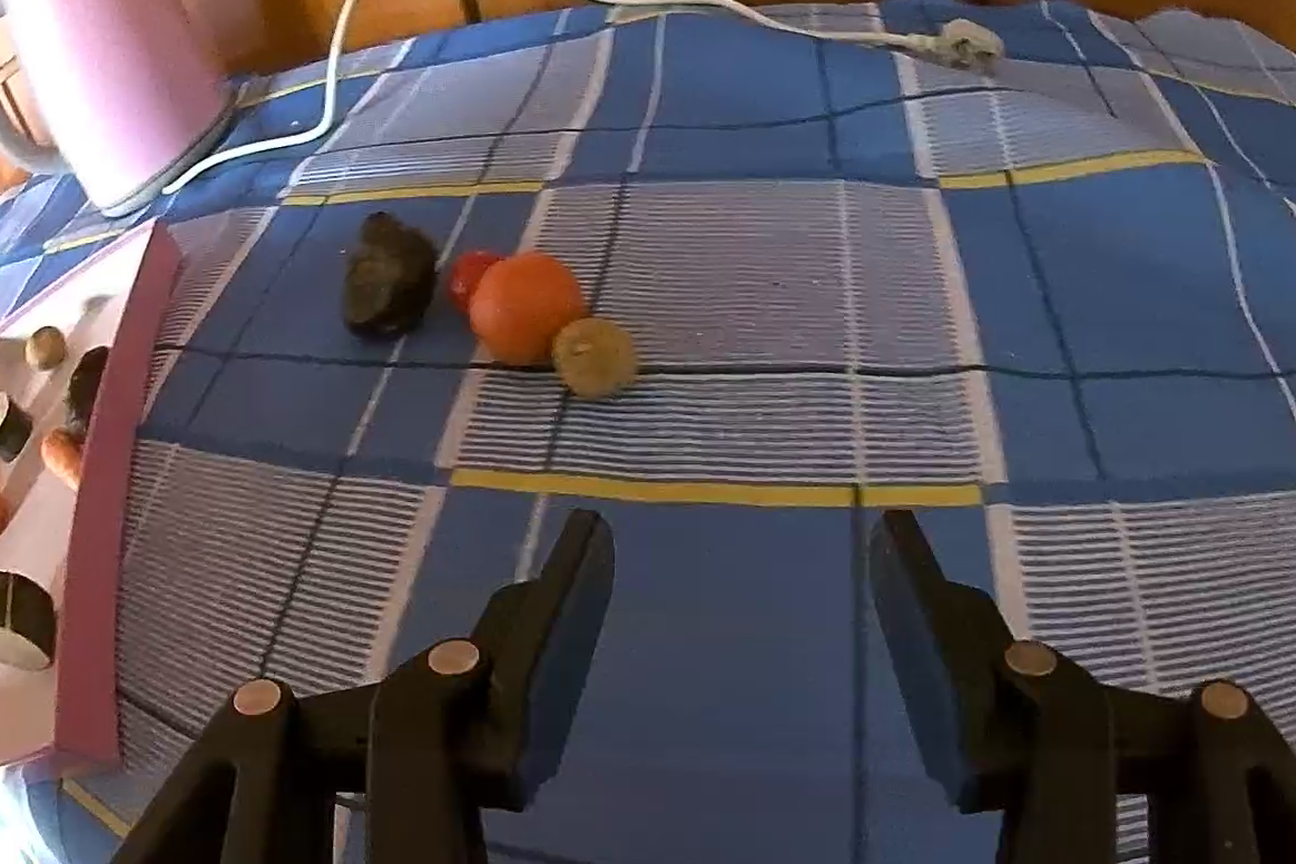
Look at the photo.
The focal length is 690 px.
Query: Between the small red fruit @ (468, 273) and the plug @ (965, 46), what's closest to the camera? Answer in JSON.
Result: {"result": "small red fruit"}
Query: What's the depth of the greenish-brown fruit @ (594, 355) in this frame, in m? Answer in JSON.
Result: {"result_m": 0.208}
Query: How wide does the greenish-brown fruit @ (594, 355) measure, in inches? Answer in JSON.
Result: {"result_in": 1.0}
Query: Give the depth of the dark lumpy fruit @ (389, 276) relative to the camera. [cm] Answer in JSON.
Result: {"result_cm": 23.3}
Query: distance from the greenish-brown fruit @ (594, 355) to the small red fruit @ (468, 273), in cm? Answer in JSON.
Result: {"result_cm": 7.1}
